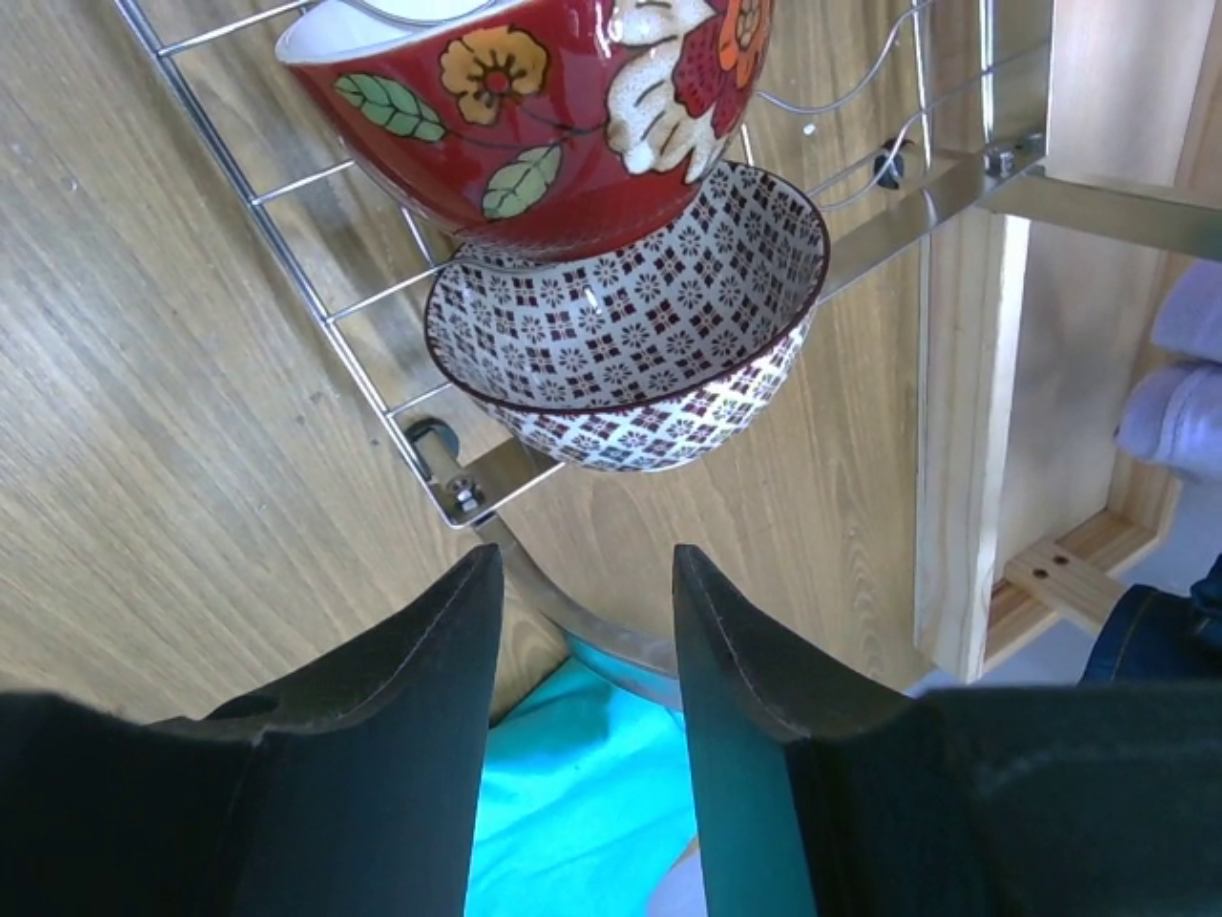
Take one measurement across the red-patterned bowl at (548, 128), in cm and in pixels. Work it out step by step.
Physical size ≈ 8.4 cm
Opposite edges: (337, 129), (732, 129)
Apparent size = 732 − 337 = 395 px
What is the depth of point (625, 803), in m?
0.46
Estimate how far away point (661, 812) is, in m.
0.49
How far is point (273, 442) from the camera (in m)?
0.28
